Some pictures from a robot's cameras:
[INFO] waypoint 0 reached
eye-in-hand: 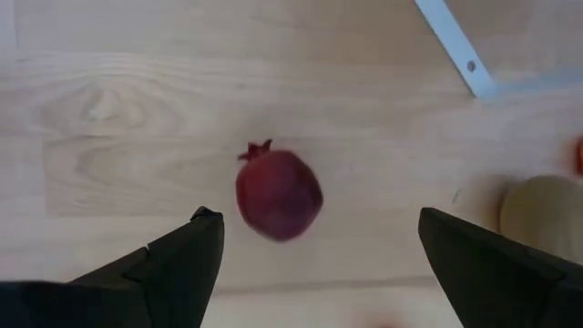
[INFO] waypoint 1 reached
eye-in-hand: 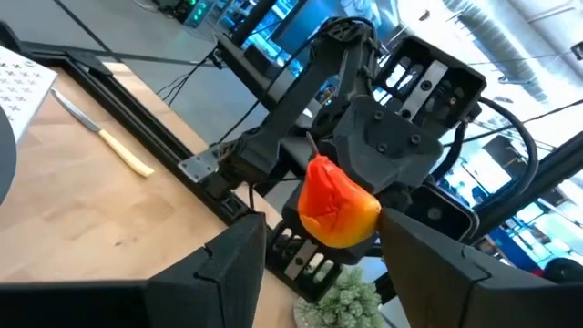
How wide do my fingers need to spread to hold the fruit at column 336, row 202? ~31 mm.
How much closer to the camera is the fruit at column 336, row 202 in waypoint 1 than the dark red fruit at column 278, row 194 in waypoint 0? 39 mm.
